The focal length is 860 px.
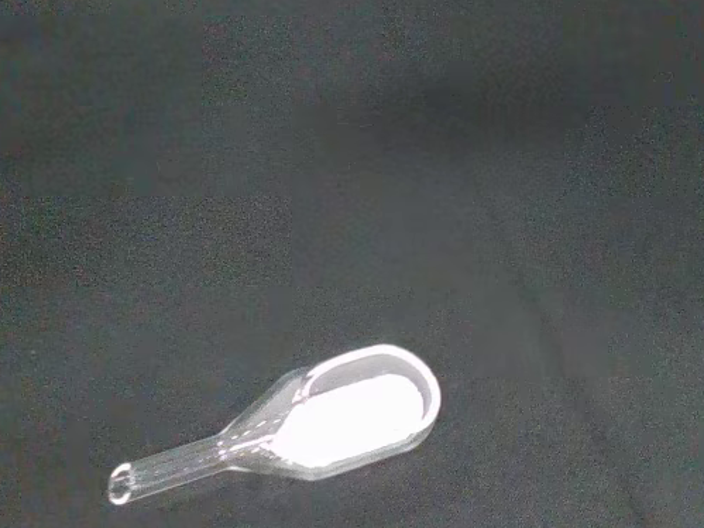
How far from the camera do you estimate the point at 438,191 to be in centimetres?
35.6

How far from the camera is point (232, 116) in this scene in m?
0.381

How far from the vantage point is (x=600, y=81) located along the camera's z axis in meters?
0.395

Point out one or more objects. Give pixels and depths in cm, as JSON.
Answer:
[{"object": "cloth", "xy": [565, 137], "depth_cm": 37.4}, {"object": "weighing funnel", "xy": [312, 428], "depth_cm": 28.5}]

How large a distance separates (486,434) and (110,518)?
12.4 cm

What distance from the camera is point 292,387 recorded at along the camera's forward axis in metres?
0.285

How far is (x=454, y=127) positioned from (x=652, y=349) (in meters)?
0.130

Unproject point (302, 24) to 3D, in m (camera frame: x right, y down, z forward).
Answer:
(-0.024, -0.115, 0.418)

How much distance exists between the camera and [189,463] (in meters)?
0.284

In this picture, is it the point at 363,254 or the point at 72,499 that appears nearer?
the point at 72,499

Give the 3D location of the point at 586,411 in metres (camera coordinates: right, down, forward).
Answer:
(0.081, 0.051, 0.297)

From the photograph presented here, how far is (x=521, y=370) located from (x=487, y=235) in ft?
0.203

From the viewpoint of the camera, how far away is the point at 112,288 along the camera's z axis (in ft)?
1.073

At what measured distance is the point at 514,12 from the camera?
425 mm

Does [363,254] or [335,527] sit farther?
[363,254]

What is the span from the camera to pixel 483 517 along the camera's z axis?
27.5cm

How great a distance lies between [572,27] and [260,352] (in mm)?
229

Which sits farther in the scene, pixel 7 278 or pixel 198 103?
pixel 198 103
